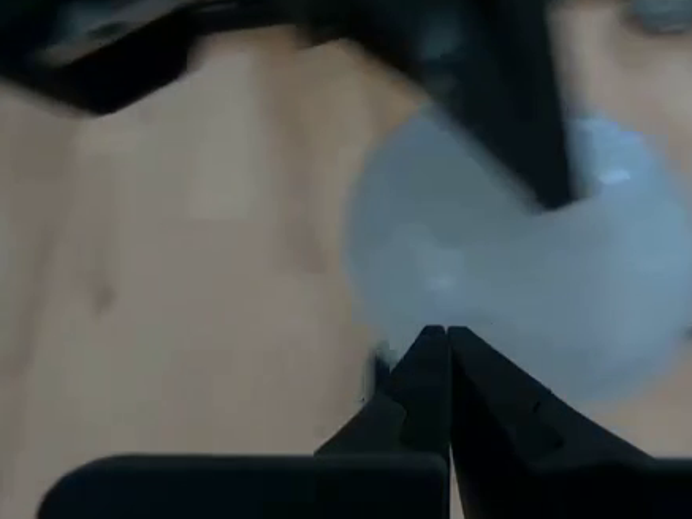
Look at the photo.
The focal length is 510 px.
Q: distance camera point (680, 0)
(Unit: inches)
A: ~15.0 inches.
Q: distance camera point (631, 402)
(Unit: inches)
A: ~10.3 inches.
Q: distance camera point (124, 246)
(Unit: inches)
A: ~13.8 inches.
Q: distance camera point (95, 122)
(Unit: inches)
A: ~16.2 inches.
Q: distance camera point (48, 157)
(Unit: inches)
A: ~15.6 inches.
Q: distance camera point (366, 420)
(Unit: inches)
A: ~2.6 inches.
